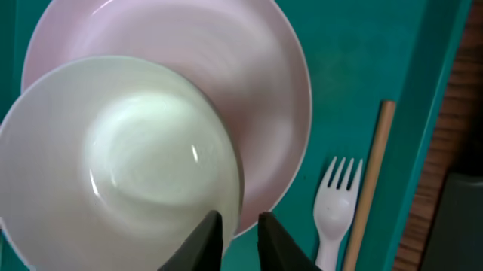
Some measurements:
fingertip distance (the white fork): 3.4 in
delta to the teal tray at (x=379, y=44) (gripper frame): right: 3.3 in; up: 2.4 in; forward: 3.4 in
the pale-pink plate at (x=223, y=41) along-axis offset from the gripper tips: 3.7 in
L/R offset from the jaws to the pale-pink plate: left: 0.4 in
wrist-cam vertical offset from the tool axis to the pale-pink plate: up: 2.4 in
